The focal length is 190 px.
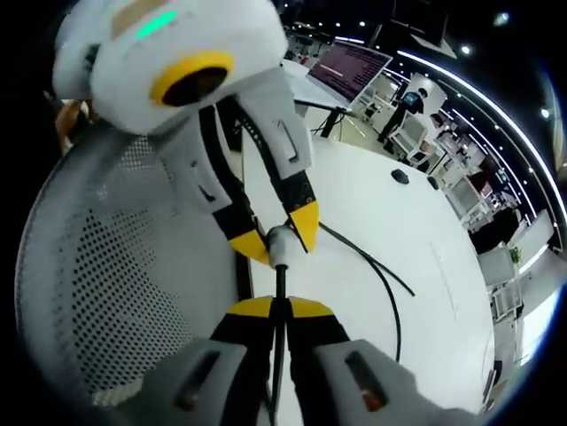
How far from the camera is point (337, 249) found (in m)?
0.340

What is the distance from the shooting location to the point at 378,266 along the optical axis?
345 millimetres

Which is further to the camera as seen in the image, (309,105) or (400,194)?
(400,194)

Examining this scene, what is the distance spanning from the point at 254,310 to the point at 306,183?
7.8 centimetres

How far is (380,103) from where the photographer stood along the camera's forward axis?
3319 mm

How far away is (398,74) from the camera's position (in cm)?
351.4

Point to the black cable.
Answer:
[281,282]

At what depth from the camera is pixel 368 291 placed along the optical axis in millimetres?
303

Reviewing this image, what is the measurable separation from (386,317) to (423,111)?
11.140 ft

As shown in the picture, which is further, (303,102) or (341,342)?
(303,102)

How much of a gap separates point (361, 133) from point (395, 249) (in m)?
3.375

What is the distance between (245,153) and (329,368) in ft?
1.485

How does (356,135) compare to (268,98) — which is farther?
(356,135)

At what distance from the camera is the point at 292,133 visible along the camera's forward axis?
0.096 m

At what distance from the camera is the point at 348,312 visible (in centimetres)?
26.7

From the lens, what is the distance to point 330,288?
11.30 inches

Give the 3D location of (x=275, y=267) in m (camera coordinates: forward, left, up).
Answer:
(0.118, 0.005, -0.034)

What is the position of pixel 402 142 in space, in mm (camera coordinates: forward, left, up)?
(2000, -1604, 974)
